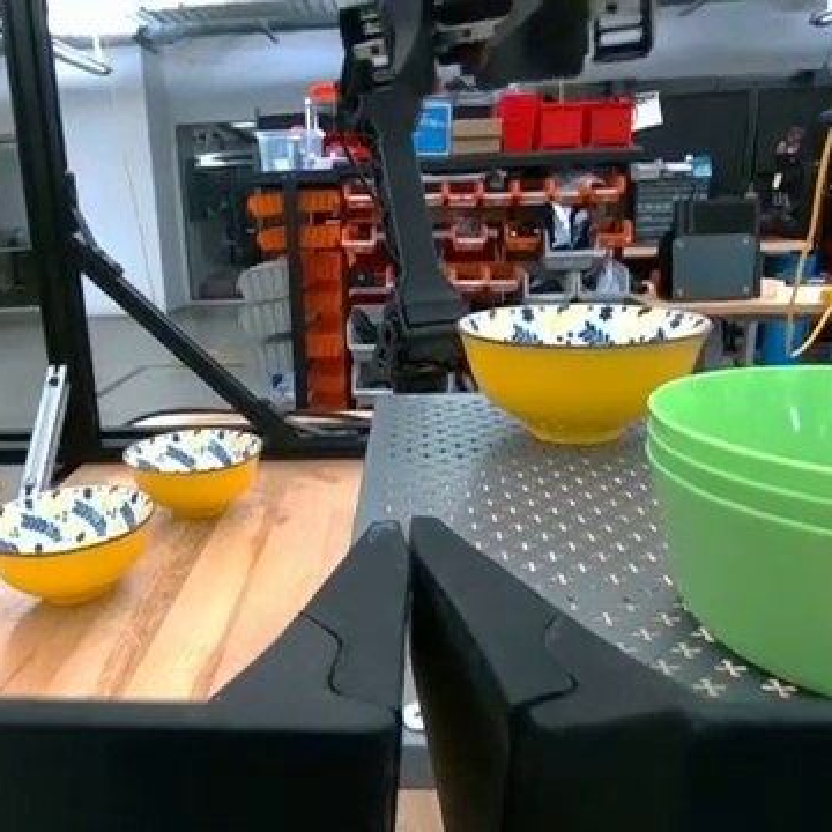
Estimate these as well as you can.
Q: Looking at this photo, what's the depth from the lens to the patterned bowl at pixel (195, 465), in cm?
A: 69 cm, roughly.
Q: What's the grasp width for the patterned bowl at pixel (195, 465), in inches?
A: I'd put it at 4 in.
